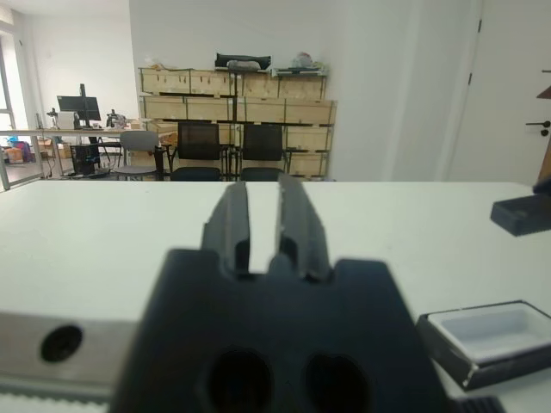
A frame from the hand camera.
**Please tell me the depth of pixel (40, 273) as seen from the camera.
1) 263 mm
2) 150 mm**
1

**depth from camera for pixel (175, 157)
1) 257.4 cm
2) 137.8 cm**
1

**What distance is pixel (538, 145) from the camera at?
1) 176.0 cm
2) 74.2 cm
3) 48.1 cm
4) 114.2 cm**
1

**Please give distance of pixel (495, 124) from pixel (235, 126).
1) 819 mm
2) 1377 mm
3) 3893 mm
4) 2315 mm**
4

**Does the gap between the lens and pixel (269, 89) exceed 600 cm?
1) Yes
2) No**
2

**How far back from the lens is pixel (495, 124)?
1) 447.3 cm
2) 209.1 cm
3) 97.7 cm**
2

